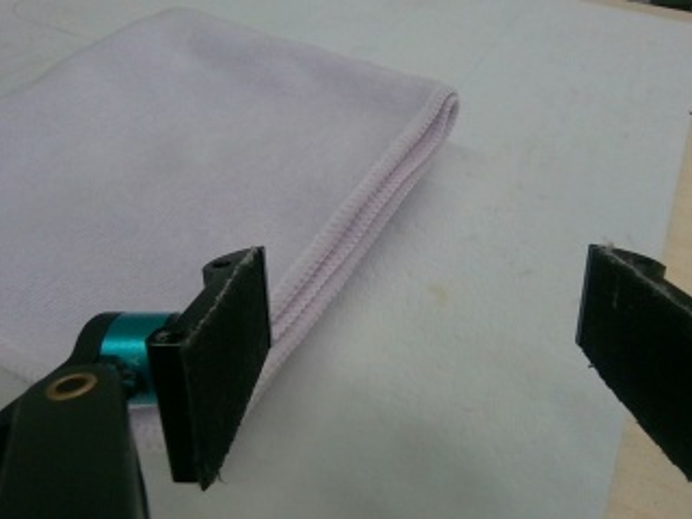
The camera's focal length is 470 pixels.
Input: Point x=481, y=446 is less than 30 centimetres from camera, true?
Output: Yep
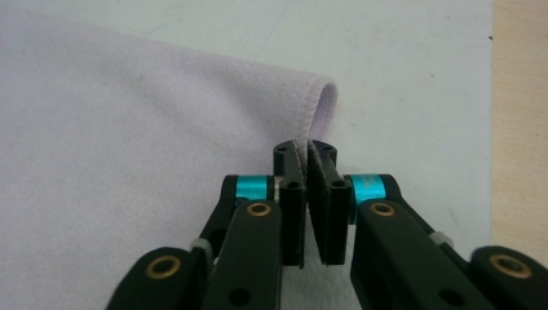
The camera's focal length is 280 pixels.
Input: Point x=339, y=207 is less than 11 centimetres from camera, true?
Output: Yep
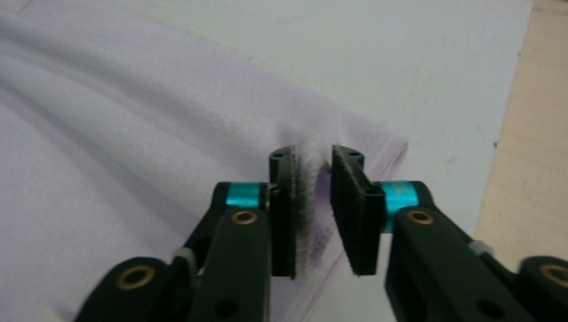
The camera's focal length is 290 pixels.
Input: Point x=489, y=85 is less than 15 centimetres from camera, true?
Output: Nope
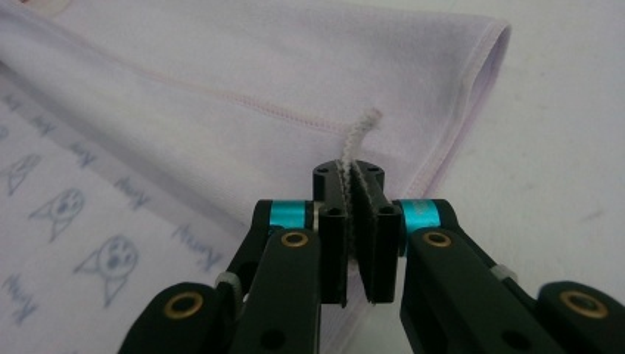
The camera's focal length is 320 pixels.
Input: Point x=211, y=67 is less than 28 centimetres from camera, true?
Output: Yep
